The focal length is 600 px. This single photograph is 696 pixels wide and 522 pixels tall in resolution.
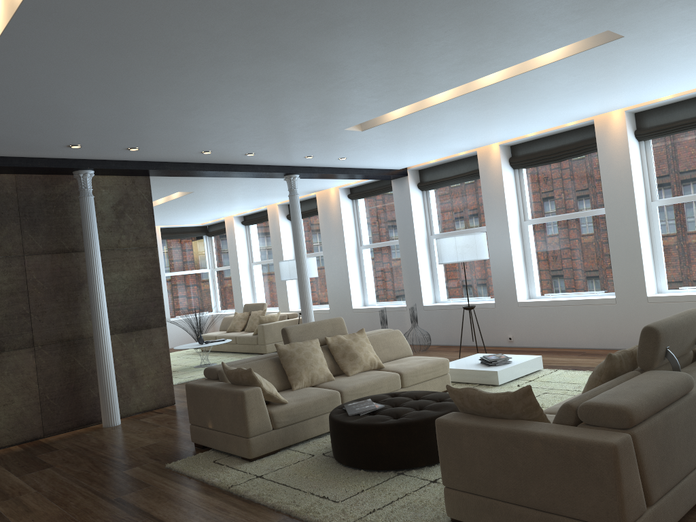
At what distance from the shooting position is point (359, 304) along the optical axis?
11.7 metres

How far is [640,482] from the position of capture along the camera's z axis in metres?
2.69

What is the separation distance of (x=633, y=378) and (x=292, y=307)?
33.7ft

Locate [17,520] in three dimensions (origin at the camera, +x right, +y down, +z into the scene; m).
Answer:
(-2.27, 1.78, 4.14)

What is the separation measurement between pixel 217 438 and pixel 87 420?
2.59m

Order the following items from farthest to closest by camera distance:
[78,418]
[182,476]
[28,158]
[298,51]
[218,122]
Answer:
[78,418]
[28,158]
[218,122]
[182,476]
[298,51]

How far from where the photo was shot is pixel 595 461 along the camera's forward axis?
2.62 m

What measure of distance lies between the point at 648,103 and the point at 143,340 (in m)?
6.78

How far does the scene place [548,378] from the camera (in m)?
6.50

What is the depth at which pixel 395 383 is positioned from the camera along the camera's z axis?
19.3 feet

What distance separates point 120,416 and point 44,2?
525cm

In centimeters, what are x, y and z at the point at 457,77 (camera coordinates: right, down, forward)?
(96, -160, 526)

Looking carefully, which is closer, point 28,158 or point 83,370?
point 28,158

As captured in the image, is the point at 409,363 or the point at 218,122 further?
the point at 409,363

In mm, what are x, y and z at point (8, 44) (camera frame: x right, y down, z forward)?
(-1996, -1273, 3544)

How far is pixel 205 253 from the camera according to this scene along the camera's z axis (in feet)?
52.4

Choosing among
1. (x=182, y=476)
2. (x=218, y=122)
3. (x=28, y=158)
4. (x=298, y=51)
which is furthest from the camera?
(x=28, y=158)

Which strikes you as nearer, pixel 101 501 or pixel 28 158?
pixel 101 501

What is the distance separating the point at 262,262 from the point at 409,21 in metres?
10.8

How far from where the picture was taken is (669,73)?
593 centimetres

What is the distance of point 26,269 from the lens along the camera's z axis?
21.6 feet

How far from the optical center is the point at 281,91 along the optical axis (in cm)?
506

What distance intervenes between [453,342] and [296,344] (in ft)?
14.9
